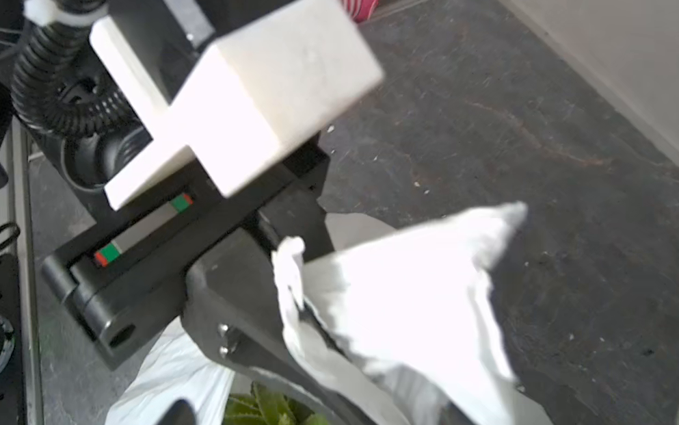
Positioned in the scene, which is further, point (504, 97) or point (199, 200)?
point (504, 97)

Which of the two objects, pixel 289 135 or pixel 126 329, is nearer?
pixel 289 135

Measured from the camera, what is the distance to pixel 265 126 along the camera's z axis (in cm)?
7.3

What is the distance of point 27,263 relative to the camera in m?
0.510

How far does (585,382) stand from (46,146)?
449mm

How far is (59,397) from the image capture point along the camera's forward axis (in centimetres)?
45.0

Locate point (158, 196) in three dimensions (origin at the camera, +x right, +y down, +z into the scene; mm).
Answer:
(-55, -5, 138)

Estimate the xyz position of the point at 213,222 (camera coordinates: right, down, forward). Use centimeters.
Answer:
(-3.8, 0.2, 13.9)

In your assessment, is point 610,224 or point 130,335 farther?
point 610,224

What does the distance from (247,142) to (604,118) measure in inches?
23.61

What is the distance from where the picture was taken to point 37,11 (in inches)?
3.68

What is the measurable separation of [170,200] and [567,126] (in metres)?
0.543

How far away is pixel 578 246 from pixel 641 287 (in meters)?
0.062

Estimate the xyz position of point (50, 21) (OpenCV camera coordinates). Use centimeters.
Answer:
(-6.3, -3.9, 9.4)

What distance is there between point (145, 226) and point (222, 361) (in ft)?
0.154

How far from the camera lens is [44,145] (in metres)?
0.158

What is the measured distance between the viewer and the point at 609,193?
515 mm

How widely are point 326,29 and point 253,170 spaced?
2.7 cm

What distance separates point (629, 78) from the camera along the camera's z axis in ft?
1.845

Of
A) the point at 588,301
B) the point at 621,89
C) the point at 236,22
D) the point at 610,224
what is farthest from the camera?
the point at 621,89

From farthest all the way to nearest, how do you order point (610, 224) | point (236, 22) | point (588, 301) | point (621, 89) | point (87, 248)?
1. point (621, 89)
2. point (610, 224)
3. point (588, 301)
4. point (87, 248)
5. point (236, 22)

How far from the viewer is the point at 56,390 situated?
0.453 meters

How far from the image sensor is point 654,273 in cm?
47.0
